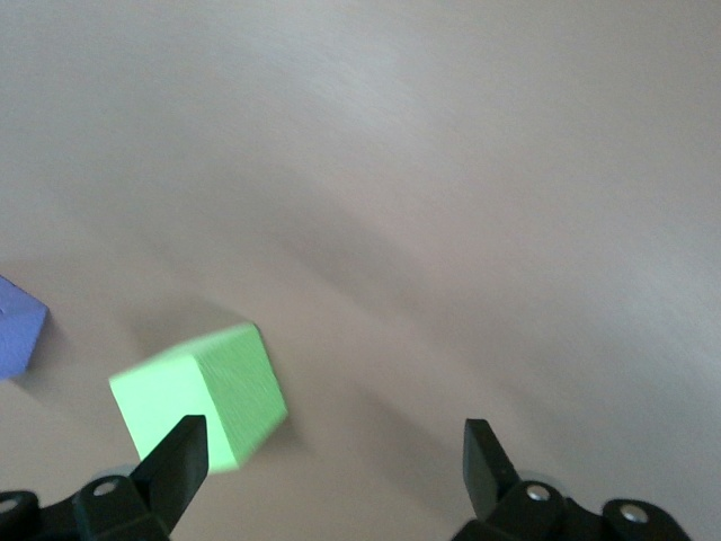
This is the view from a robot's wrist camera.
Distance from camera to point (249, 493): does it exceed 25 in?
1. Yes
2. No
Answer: 2. No
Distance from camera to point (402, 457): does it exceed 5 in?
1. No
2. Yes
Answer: 2. Yes
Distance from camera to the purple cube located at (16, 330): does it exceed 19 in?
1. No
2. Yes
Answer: 1. No
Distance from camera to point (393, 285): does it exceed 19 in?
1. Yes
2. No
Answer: 2. No
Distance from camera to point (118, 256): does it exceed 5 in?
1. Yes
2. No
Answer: 1. Yes
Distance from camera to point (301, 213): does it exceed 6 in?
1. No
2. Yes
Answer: 2. Yes
